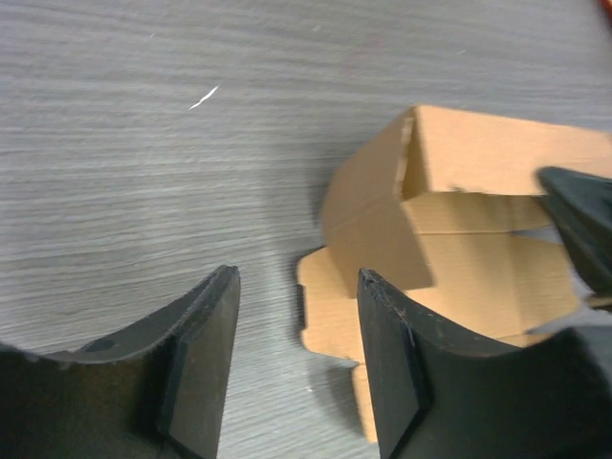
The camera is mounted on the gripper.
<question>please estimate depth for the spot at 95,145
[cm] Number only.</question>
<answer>21.4</answer>
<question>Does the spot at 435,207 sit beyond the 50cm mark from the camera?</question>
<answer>no</answer>
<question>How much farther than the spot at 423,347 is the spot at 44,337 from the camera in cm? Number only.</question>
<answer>11.5</answer>
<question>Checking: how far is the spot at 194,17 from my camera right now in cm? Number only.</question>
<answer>25.1</answer>
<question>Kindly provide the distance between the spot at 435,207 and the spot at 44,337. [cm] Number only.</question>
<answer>27.7</answer>
